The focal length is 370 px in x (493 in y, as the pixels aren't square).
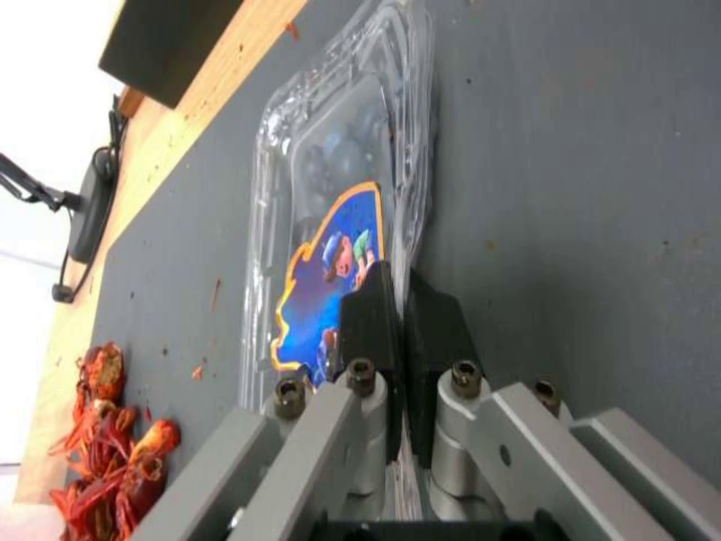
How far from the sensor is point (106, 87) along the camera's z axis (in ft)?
1.934

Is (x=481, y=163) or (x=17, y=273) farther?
(x=17, y=273)

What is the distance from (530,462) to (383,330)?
0.155ft

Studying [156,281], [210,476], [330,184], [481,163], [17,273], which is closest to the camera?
[210,476]

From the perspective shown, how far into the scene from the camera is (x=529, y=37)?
136 millimetres

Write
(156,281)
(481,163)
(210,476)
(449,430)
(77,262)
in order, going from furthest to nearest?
(77,262), (156,281), (481,163), (449,430), (210,476)

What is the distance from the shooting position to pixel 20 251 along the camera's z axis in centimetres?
95.8

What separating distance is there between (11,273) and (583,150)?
1332 mm

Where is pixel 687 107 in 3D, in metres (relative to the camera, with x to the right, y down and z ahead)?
(0.090, -0.035, 0.099)

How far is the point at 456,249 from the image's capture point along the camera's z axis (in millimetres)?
139

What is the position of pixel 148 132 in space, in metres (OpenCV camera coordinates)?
(-0.293, -0.149, 0.495)

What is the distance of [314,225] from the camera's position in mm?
188

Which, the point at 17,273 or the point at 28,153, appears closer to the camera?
the point at 28,153

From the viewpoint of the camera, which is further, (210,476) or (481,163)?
(481,163)

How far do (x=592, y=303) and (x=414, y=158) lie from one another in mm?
77

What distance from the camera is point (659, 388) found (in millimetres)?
92

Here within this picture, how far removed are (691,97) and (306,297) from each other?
0.146 m

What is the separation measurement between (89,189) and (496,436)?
70.2 centimetres

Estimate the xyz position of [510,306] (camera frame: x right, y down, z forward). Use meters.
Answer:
(0.050, 0.008, 0.122)

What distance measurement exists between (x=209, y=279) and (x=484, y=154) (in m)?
0.219

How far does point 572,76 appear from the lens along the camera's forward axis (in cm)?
12.2

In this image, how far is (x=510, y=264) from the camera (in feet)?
0.408

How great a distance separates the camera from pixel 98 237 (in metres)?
0.562
